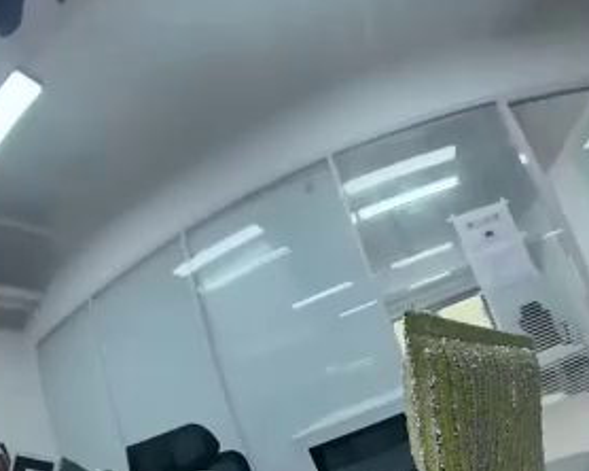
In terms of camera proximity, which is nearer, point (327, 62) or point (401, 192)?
point (401, 192)

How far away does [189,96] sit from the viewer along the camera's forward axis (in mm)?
2383

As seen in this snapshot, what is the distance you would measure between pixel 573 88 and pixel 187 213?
8.908 feet

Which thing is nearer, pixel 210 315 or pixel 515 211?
pixel 515 211

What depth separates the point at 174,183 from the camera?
2.538 metres

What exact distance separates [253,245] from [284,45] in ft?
4.195

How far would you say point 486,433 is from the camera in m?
0.077

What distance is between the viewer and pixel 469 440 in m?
0.077

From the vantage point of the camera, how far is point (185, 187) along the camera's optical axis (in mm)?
2481

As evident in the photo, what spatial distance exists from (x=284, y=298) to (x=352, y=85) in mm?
1433

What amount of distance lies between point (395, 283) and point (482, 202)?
676 mm

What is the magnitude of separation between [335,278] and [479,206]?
90.6 cm

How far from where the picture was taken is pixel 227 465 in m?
1.129

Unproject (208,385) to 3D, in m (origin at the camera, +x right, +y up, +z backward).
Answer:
(-0.576, -0.863, -1.973)

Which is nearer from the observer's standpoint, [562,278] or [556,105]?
[562,278]

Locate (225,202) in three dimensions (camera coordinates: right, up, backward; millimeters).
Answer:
(-443, 213, -2285)

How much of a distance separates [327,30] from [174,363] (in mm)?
2281

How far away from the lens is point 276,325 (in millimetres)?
1884

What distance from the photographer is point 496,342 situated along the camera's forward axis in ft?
0.299

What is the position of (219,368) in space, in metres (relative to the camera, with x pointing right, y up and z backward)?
(-0.492, -0.759, -1.970)

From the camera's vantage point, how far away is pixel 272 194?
216.4 centimetres
